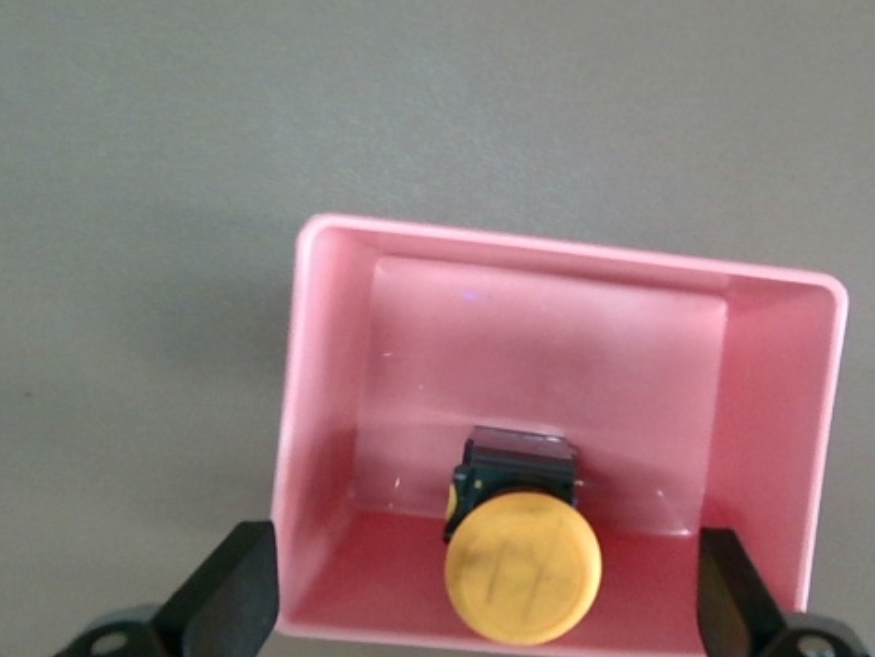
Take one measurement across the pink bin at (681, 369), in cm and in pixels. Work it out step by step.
Physical size: about 14.1 cm
Edge pixels: (283, 422), (819, 475)
Size in pixels = sqrt((819 - 283)^2 + (475 - 422)^2) = 539 px
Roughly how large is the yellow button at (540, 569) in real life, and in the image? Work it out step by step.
Physical size: about 3.8 cm
Edge pixels: (446, 569), (600, 569)
Size in pixels = 600 - 446 = 154 px
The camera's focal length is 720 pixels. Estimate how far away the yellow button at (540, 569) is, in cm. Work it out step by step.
Depth = focal length * physical size / size in pixels = 720 * 3.8 / 154 = 17.8 cm
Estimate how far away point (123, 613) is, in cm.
24.5
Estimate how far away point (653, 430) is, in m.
0.257
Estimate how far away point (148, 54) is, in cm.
23.8
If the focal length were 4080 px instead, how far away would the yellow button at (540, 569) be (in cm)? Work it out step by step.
Depth = focal length * physical size / size in pixels = 4080 * 3.8 / 154 = 100.7 cm
